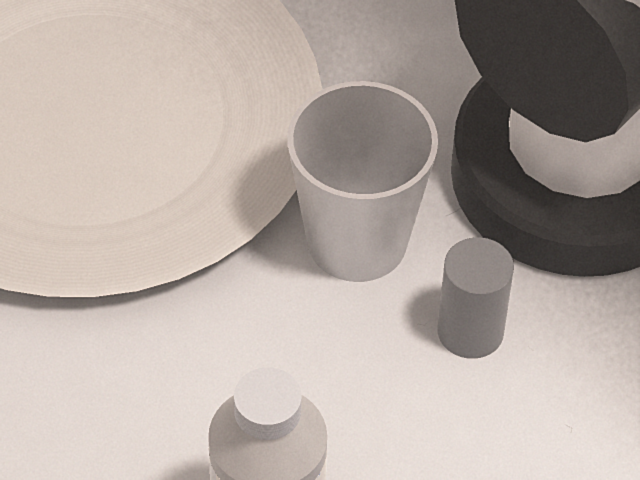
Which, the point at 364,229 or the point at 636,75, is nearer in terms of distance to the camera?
the point at 636,75

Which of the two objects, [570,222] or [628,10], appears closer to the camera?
[628,10]

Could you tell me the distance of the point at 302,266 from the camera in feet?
3.858

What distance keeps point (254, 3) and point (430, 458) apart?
0.988 ft

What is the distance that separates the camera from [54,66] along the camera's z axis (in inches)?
49.15

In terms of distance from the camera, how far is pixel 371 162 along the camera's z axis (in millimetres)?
1175

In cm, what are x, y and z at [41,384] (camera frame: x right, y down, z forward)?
(-14.0, 7.3, 113.0)

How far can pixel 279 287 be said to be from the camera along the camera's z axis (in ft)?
3.832

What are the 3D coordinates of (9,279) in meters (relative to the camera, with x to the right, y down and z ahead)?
(-0.159, 0.020, 1.149)

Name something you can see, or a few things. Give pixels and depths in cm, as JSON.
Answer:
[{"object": "cup", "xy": [360, 159], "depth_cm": 117.4}, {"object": "bottle", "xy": [267, 431], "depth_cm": 99.2}]

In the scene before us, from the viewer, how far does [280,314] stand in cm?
115.8

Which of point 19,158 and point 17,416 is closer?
point 17,416

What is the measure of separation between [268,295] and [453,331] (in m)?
0.102

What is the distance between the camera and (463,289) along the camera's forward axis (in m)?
1.098

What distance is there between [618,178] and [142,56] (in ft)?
0.921

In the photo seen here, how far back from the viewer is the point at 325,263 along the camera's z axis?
1165 mm

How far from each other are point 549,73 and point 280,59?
217 mm

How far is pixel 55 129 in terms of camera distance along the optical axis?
1222mm
